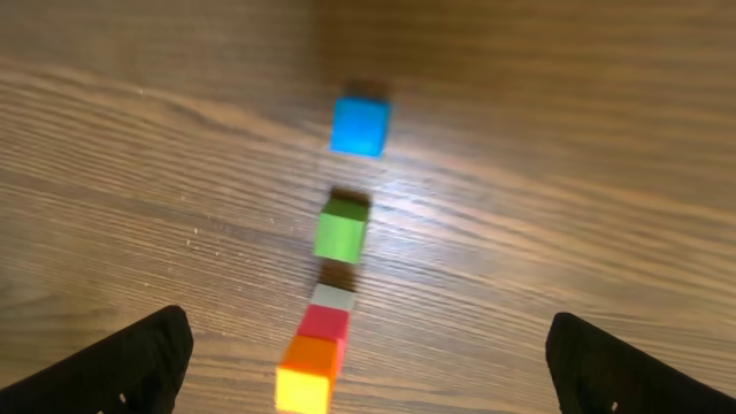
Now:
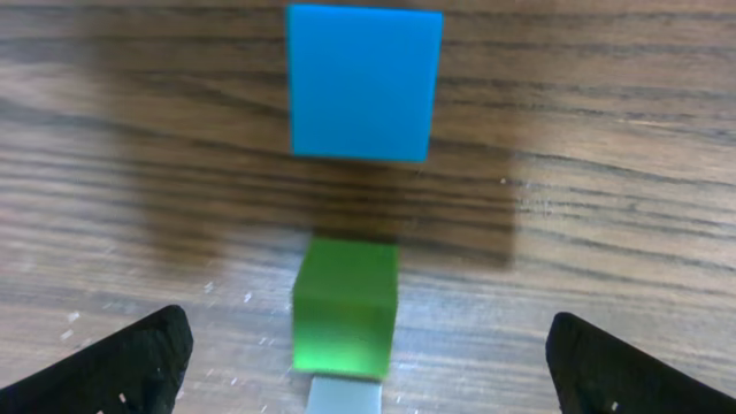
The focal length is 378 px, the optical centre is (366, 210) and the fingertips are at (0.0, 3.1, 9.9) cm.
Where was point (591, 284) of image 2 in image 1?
[467, 239]
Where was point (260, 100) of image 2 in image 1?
[318, 129]
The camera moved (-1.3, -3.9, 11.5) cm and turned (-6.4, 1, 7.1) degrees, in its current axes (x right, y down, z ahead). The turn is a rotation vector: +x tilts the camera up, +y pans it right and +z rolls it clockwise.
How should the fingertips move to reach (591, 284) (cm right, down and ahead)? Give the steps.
In image 1: (467, 239)
Lens distortion: small
Without the rotation = (467, 239) rotated by (6.4, -1, -7.1) degrees = (460, 185)
Disparity in x = 460 - 591 = -131 px
Pixels from centre = 460 - 366 = 94 px
Depth = (focal length * move right - pixels from centre * move ahead) / disparity = (378 * (-1.3) - 94 * 11.5) / (-131) = (-491.4 - 1081) / (-131) = -1572.4 / (-131) = 12.0 cm
Right of the camera = (x - centre x) * depth / focal length = (591 - 366) * 12.0 / 378 = 7.1 cm
Down from the camera = (y - centre y) * depth / focal length = (284 - 210) * 12.0 / 378 = 2.3 cm
Offset = (right, down, depth) - fingertips = (7.1, 2.3, 12.0) - (0.0, 3.1, 9.9) = (7.1, -0.8, 2.1) cm
Between the fingers? no
